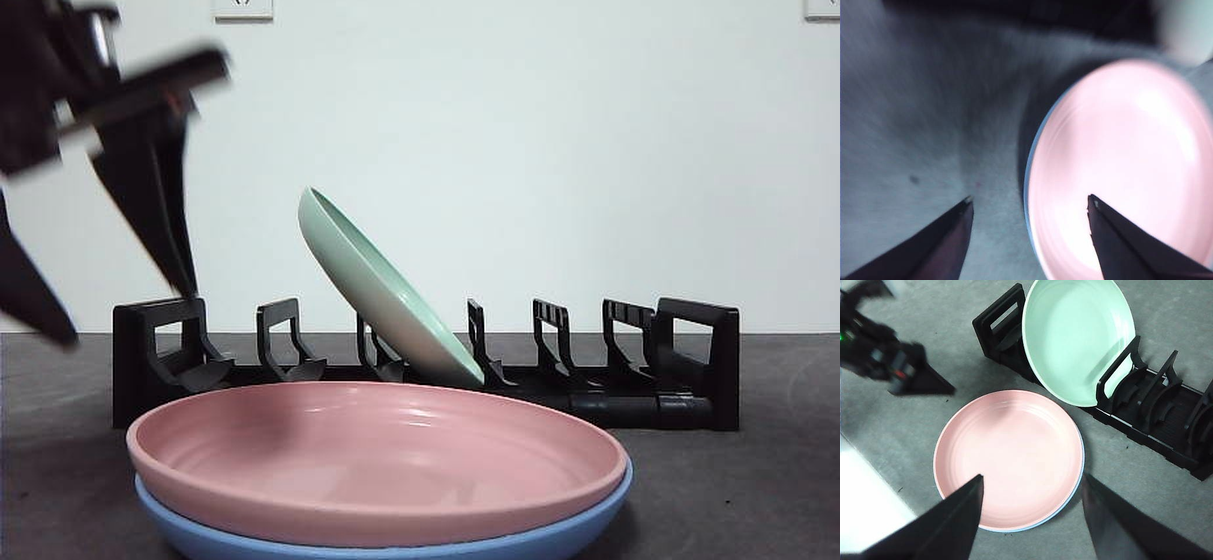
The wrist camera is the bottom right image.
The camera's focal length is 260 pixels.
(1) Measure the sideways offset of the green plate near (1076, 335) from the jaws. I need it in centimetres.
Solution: 7 cm right.
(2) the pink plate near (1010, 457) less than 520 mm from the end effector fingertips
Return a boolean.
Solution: True
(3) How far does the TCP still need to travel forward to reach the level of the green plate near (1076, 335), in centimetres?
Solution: 30 cm.
